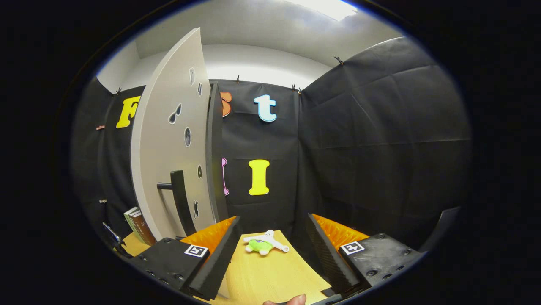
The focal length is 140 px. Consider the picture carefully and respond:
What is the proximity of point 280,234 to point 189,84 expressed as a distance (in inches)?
38.49

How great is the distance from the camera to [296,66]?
1.218m

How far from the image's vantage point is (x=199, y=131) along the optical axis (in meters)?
0.329

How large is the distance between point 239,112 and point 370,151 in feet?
2.916

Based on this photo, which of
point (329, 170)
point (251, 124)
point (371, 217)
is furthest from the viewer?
point (251, 124)

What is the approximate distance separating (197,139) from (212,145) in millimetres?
122

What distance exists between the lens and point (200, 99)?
0.307m

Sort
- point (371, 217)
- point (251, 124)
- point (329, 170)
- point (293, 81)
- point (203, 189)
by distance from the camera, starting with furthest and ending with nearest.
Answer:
point (293, 81)
point (251, 124)
point (329, 170)
point (371, 217)
point (203, 189)

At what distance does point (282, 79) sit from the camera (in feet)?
3.732

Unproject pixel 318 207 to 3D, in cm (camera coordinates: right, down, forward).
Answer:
(33.4, 42.2, 87.2)

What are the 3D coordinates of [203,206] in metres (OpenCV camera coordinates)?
(-0.184, 0.154, 0.312)

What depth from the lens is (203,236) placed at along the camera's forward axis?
88mm

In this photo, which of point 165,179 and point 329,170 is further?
point 329,170

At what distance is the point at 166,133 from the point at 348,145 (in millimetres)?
770

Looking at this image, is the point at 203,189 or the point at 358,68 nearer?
the point at 203,189

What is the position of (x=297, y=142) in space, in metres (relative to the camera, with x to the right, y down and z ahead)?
(0.219, -0.130, 1.128)

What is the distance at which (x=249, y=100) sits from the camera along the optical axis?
3.209 feet

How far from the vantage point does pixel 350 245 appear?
62 millimetres

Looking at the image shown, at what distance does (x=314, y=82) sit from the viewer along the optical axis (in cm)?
90.4

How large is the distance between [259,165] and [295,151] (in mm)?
331

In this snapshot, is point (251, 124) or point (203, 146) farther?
point (251, 124)

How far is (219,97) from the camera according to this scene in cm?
52.7

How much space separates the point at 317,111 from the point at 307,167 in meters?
0.497
